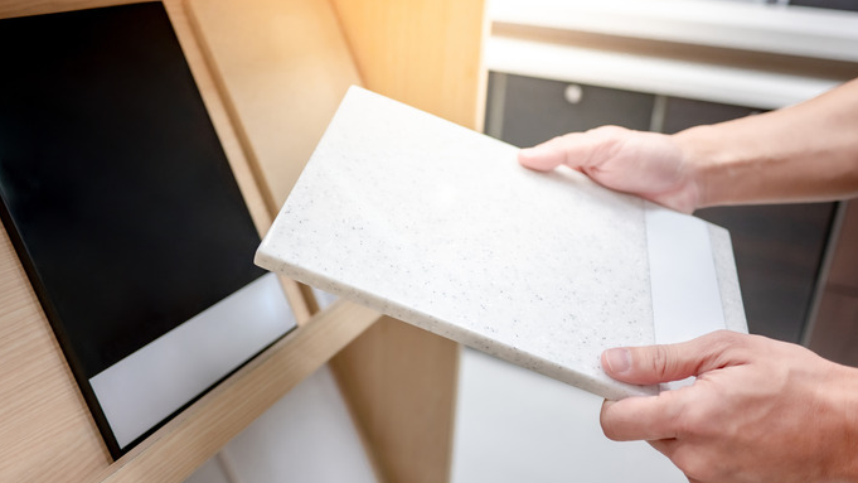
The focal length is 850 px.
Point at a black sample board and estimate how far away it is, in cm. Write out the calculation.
Position in the image: (114, 203)
Endpoints: (27, 18), (200, 392)
Size in pixels = √((200 − 27)² + (392 − 18)²) = 412 px
Actual size ≈ 24.1 cm
Depth = focal length × actual size ÷ size in pixels = 850 × 24.1 ÷ 412 = 49.7 cm
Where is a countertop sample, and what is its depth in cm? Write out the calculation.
Position in the image: (494, 246)
Endpoints: (294, 189), (743, 322)
Size in pixels = √((743 − 294)² + (322 − 189)²) = 468 px
Actual size ≈ 29.1 cm
Depth = focal length × actual size ÷ size in pixels = 850 × 29.1 ÷ 468 = 52.9 cm
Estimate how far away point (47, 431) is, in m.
0.455
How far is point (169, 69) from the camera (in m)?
0.547
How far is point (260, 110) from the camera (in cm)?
60.3
